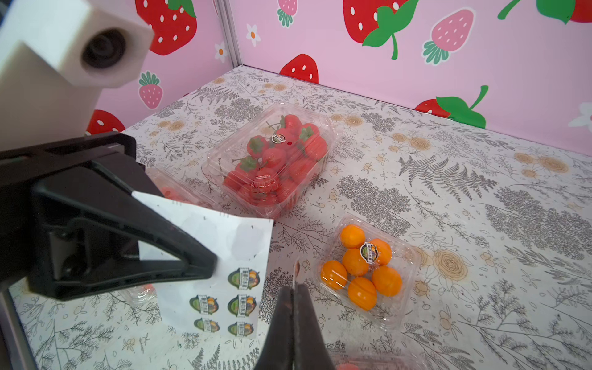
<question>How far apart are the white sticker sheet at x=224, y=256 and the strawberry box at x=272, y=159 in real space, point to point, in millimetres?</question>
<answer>238 mm</answer>
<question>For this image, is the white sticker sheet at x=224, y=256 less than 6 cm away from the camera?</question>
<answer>no</answer>
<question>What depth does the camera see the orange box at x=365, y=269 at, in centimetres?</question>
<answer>25.2 cm</answer>
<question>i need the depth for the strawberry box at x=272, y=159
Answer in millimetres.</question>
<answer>339 mm</answer>
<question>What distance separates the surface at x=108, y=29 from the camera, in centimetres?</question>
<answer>7.4 cm</answer>
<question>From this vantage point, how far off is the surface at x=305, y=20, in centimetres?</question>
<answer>57.4 cm</answer>
